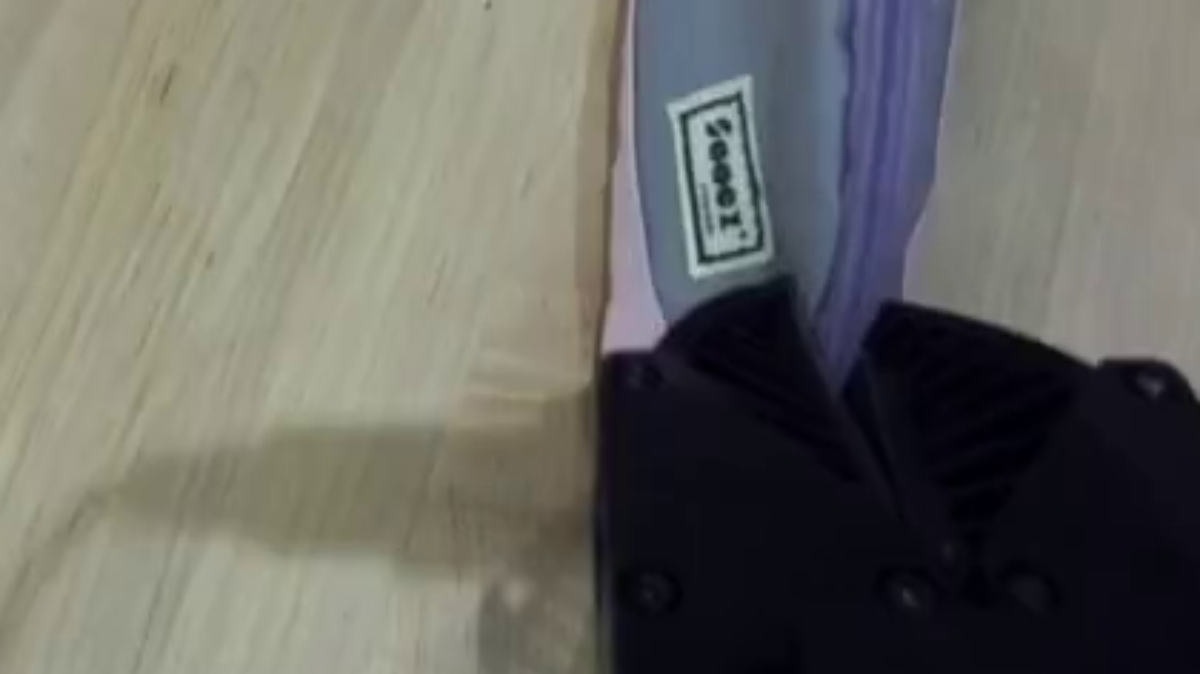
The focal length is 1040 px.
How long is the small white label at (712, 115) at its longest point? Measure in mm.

37 mm

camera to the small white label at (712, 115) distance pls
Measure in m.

0.209 m

